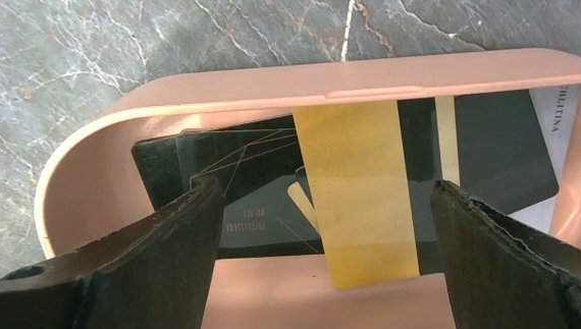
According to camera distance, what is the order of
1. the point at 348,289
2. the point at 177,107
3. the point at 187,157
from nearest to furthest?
the point at 177,107 < the point at 187,157 < the point at 348,289

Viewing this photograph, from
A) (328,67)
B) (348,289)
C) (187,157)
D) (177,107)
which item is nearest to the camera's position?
(177,107)

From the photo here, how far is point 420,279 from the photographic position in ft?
0.592

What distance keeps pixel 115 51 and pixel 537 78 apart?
129 millimetres

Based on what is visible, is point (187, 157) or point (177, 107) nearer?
point (177, 107)

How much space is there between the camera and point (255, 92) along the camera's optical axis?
116 millimetres

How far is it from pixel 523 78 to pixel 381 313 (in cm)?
10.8

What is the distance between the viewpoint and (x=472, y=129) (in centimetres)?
15.3

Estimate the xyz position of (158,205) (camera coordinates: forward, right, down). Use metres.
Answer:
(0.172, -0.049, 0.015)

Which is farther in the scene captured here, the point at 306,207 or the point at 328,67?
the point at 306,207

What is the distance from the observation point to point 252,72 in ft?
0.469

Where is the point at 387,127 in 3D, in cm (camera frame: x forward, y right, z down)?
(15.0, 3.4, -1.3)

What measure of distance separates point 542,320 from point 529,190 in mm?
109

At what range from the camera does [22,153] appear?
167mm

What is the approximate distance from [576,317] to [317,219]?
0.366 ft

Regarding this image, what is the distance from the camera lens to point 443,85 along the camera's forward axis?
4.26 inches

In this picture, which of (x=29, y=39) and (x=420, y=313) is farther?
(x=420, y=313)

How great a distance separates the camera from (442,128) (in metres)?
0.151

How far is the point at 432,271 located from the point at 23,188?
0.529 ft

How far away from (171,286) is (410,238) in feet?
0.321

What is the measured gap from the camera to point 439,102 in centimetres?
14.7

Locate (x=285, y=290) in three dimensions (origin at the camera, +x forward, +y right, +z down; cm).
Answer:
(18.4, -0.1, 5.1)

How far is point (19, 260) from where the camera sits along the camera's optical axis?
7.41 inches
